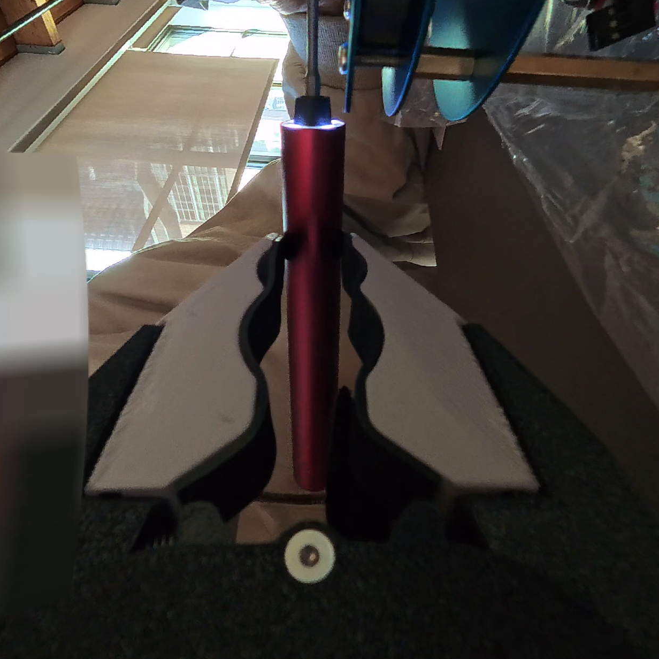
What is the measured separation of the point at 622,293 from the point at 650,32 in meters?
0.066

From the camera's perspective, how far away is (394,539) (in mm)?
60

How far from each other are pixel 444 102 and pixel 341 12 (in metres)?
0.158

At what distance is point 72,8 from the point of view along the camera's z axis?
3676 millimetres

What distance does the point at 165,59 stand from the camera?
10.909ft

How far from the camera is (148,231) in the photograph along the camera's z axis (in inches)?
86.96

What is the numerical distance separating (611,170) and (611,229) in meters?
0.017

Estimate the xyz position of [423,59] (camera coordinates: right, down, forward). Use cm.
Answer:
(2.1, -6.1, 9.0)

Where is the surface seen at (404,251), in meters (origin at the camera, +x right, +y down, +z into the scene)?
(0.072, -0.080, 0.417)

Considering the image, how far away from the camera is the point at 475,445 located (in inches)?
2.84

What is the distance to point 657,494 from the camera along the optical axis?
4.10 inches

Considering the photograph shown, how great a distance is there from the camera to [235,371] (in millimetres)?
83

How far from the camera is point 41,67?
3.020 m

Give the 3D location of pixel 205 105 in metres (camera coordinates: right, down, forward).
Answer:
(-0.912, -1.652, 2.930)

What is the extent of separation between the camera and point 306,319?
15.3 cm

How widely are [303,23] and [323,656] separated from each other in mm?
285
